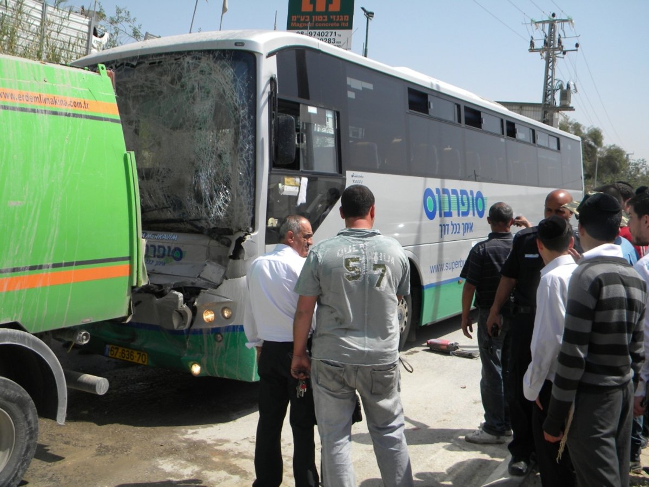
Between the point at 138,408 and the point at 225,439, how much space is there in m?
1.21

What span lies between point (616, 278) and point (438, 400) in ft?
12.6

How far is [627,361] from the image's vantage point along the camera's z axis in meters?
3.21

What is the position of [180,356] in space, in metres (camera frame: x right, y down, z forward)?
(-1.32, 1.04, 5.86)

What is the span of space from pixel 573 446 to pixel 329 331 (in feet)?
4.58

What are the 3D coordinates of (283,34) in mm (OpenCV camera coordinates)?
(-397, -2034, 6223)

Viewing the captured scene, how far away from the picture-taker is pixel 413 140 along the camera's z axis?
840 centimetres

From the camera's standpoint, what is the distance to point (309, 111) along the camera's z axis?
653cm

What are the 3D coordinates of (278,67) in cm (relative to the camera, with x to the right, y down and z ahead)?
(-44, -167, 609)

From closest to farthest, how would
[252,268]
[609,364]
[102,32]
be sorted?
[609,364], [252,268], [102,32]

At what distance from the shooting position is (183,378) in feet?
23.8

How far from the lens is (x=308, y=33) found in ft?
46.9

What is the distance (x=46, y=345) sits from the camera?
428 cm

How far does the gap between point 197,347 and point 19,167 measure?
2420 millimetres

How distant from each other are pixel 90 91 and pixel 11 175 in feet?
2.85

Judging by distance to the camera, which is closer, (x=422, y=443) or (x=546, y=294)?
(x=546, y=294)

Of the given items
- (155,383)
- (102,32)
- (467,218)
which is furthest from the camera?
(102,32)

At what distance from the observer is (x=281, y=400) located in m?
4.01

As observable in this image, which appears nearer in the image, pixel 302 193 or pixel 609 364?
pixel 609 364

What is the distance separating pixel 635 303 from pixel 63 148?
3580 millimetres

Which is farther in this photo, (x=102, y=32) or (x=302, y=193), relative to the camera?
(x=102, y=32)

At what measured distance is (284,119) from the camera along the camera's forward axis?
5969mm

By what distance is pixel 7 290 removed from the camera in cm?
398
